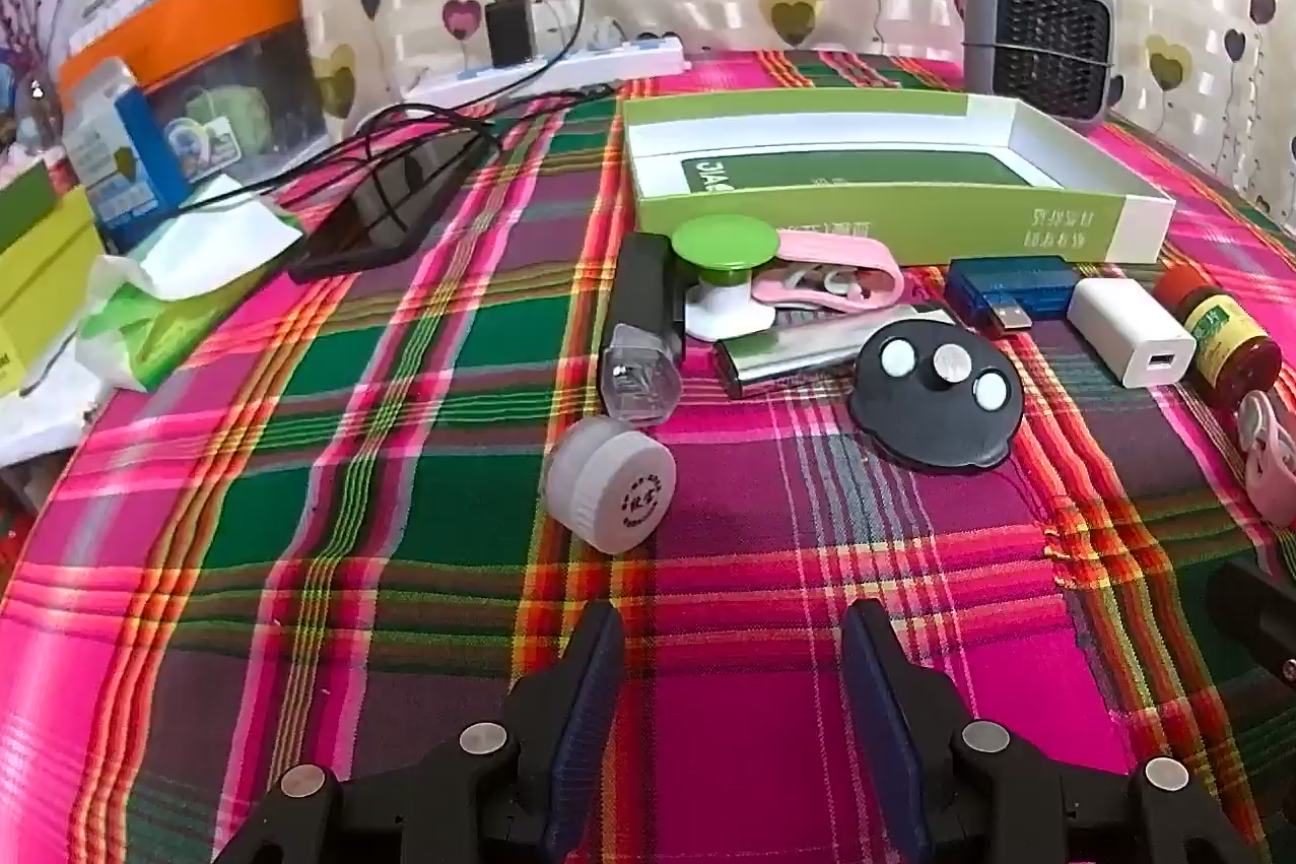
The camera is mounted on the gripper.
Prompt: If you swept your eyes up from the bottom edge of the picture, which of the white charger or the white cap seen at column 609, row 479 would you come to first?
Response: the white cap

Prompt: If we want the white charger and the white cap seen at column 609, row 479 less likely to touch, which way should the white charger be nudged sideways in the picture, right or left?
Response: right

Prompt: Assuming grippers parked at each side edge of the image and the closer one picks things up, will the left gripper pick up the pink stapler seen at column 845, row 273?
Response: no

Prompt: If an ultrasonic sensor beside the lens pinged both, which echo would return last: the pink stapler or the white cap seen at column 609, row 479?
Response: the pink stapler

Prompt: Shifting the white charger which way, right or left in the camera view, would widen the horizontal gap between it and the pink stapler?
Response: right

